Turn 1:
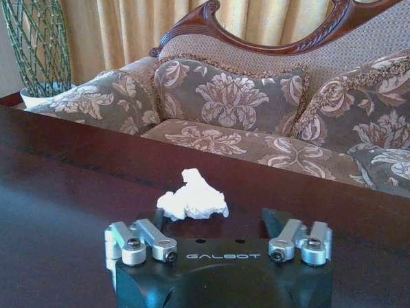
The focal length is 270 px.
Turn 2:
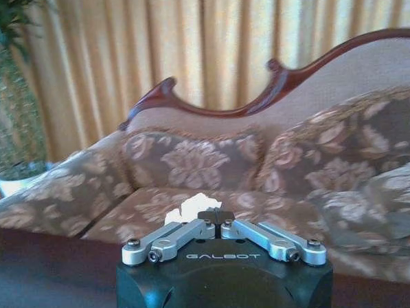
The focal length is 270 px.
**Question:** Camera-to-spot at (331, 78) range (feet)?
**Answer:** 4.2

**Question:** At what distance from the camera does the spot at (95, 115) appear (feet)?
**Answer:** 7.2

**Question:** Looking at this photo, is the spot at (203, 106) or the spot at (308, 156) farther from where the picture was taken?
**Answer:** spot at (203, 106)

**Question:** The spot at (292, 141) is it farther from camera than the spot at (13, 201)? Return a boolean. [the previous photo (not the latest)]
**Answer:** True

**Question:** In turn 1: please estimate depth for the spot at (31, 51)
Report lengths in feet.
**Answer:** 5.3

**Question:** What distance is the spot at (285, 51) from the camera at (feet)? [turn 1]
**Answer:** 4.3

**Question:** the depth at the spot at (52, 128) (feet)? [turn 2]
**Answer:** 7.9

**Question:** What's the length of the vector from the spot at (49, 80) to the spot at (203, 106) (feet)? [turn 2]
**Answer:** 4.4

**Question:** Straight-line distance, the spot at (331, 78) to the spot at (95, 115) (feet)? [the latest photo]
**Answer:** 5.8

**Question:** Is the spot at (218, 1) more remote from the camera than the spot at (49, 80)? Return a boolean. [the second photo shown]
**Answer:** False

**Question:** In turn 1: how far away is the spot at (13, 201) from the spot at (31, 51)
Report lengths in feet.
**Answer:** 5.8

